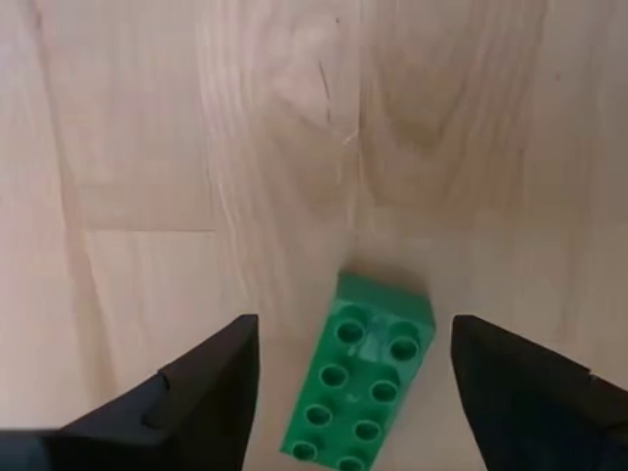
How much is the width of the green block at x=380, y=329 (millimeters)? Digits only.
29
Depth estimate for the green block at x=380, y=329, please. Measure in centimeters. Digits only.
13
